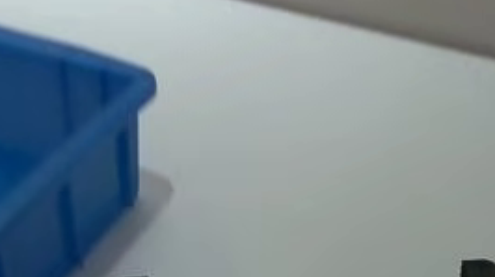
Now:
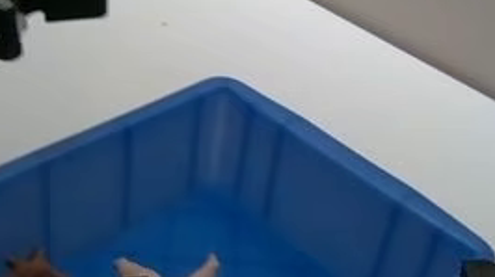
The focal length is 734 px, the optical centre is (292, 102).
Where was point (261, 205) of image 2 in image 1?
out of view
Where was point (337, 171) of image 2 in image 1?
[3, 53]
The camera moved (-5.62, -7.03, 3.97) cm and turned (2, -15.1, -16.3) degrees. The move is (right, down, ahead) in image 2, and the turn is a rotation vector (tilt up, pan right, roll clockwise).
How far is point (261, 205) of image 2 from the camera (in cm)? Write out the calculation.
Same point in image 1: out of view, so can't triangulate
Depth by eye ≈ 39.5 cm
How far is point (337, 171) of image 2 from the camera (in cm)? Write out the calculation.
Same point in image 1: (3, 53)
Lens distortion: small
Without the rotation = (3, 53) rotated by (-2, 15.1, 16.3) degrees = (228, 33)
Shift in y = 33 − 171 = -138 px
Pixels from centre = 33 − 102 = -69 px
Depth = (focal length × move down − pixels from centre × move ahead) / shift = (734 × (-7.03) − (-69) × 3.97) / (-138) = (-5160.02 − (-273.93)) / (-138) = -4886.09 / (-138) = 35.4 cm
